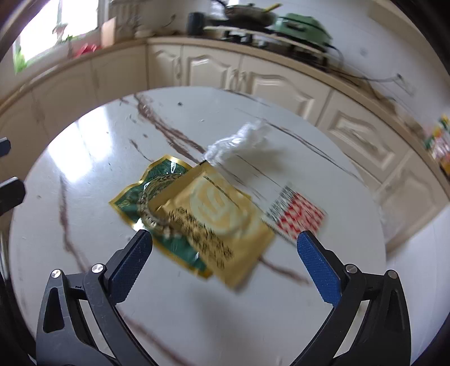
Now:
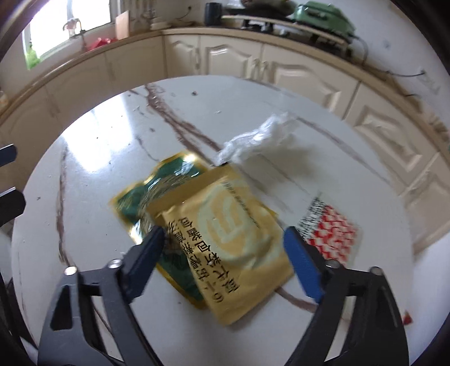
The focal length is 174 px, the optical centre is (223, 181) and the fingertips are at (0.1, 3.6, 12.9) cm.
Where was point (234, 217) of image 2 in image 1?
[218, 201]
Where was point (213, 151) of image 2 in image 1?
[199, 153]
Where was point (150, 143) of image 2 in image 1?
[145, 147]
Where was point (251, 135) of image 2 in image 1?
[230, 139]
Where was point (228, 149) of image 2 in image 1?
[212, 150]
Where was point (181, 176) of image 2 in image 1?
[171, 175]
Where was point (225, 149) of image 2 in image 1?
[209, 151]
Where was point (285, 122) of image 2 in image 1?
[259, 128]
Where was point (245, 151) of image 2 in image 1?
[226, 152]
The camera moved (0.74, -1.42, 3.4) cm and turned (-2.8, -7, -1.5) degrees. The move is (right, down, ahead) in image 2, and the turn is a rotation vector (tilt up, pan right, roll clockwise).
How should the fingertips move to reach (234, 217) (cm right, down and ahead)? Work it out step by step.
In image 1: (218, 201)
Lens distortion: small
Without the rotation = (218, 201) rotated by (2.8, 7, 1.5) degrees = (239, 193)
Shift in y = 193 − 217 = -24 px
Pixels from centre = 193 − 181 = 12 px
Depth = (focal length × move down − pixels from centre × move ahead) ÷ shift = (174 × (-1.42) − 12 × 3.4) ÷ (-24) = (-247.08 − 40.8) ÷ (-24) = -287.88 ÷ (-24) = 12.0 cm
Right of the camera = (x − centre x) × depth ÷ focal length = (234 − 223) × 12.0 ÷ 174 = 0.8 cm
Down from the camera = (y − centre y) × depth ÷ focal length = (217 − 181) × 12.0 ÷ 174 = 2.5 cm
From the fingertips = (right, down, depth) − fingertips = (0.8, 2.5, 12.0) − (0.1, 3.6, 12.9) = (0.7, -1.1, -0.9) cm
Is that point where the fingertips would close? maybe
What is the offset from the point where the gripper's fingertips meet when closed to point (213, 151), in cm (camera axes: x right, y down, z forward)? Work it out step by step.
In image 1: (199, 153)
Lens distortion: small
Without the rotation = (199, 153) rotated by (2.8, 7, 1.5) degrees = (221, 144)
Shift in x = 221 − 213 = 8 px, too small to triangulate
Estimated depth ≈ 17.4 cm
Right of the camera = (x − centre x) × depth ÷ focal length = (213 − 223) × 17.4 ÷ 174 = -1.0 cm
Down from the camera = (y − centre y) × depth ÷ focal length = (151 − 181) × 17.4 ÷ 174 = -3.0 cm
From the fingertips = (right, down, depth) − fingertips = (-1.0, -3.0, 17.4) − (0.1, 3.6, 12.9) = (-1.1, -6.6, 4.5) cm
Is that point where the fingertips would close? no
